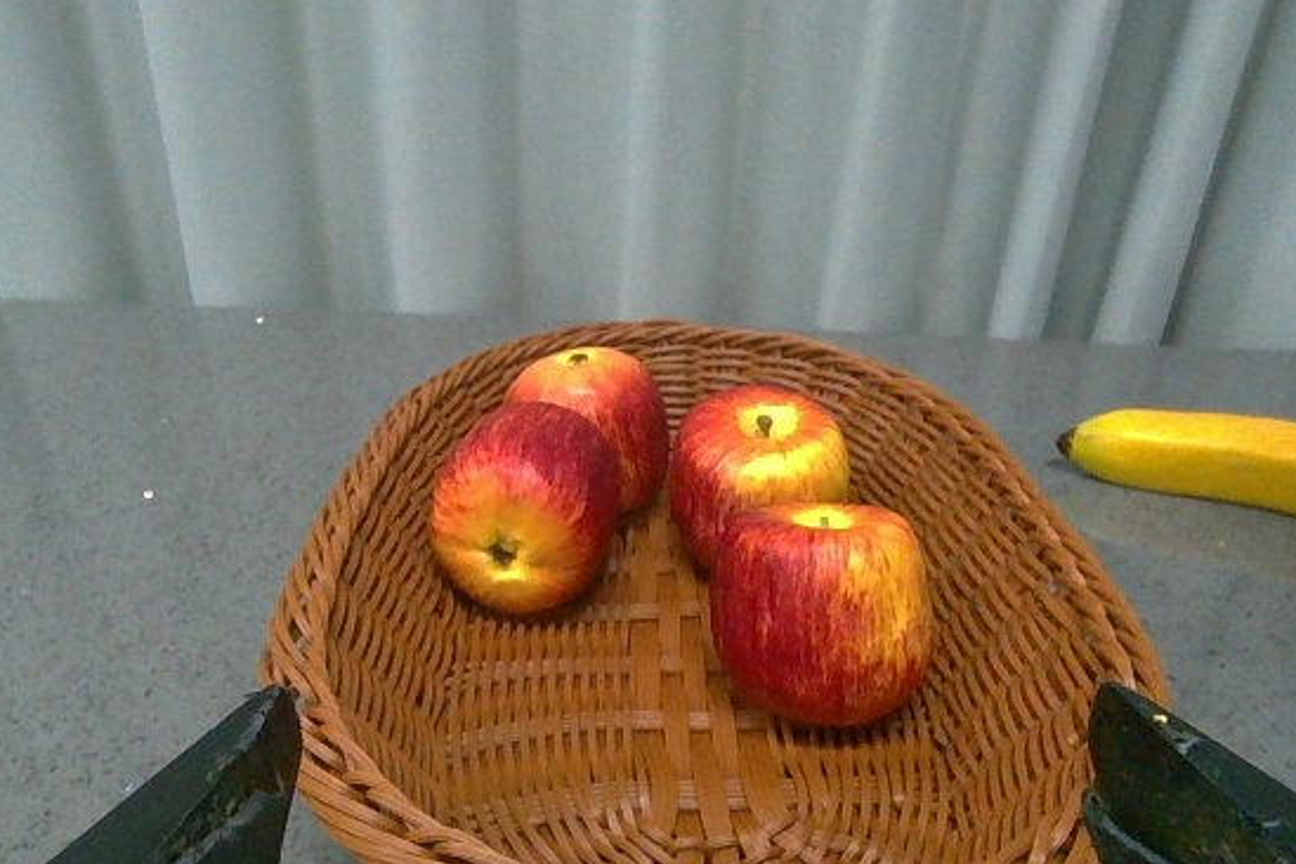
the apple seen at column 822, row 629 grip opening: 63 mm
